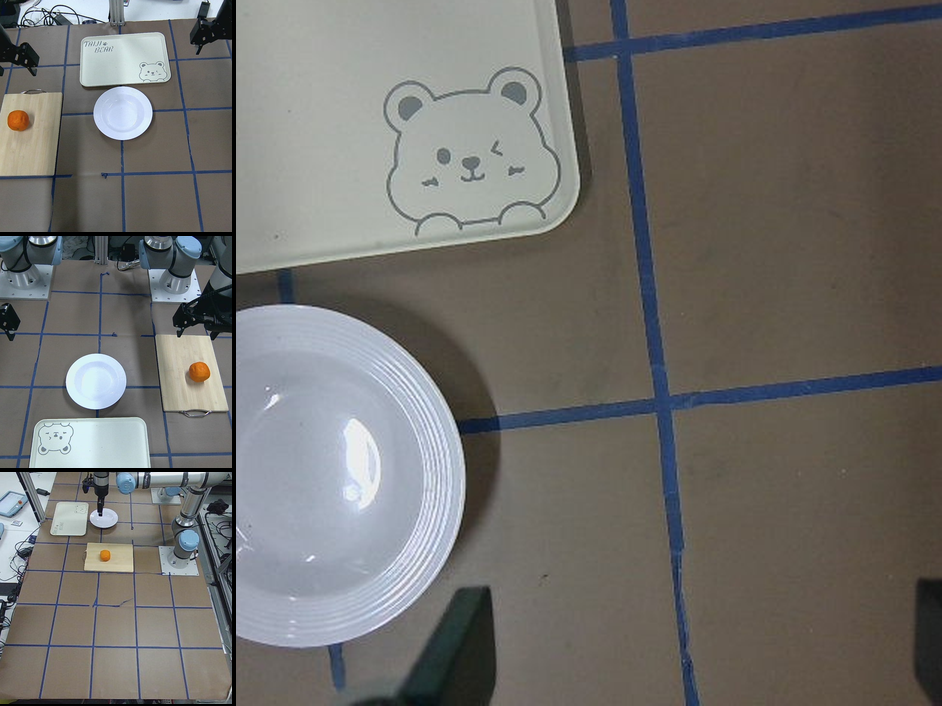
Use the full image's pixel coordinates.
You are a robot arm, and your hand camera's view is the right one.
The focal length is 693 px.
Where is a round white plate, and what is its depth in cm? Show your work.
Location: (438, 483)
Opposite edges: (316, 308), (316, 645)
Size in the image = 645 - 308 = 337 px
Physical size: about 22.4 cm
Distance from the camera = focal length * physical size / size in the image = 693 * 22.4 / 337 = 46.1 cm
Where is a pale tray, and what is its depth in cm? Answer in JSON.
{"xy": [318, 139], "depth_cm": 46.1}
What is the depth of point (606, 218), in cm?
46.6
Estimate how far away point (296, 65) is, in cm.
45.7
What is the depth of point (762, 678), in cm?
49.0
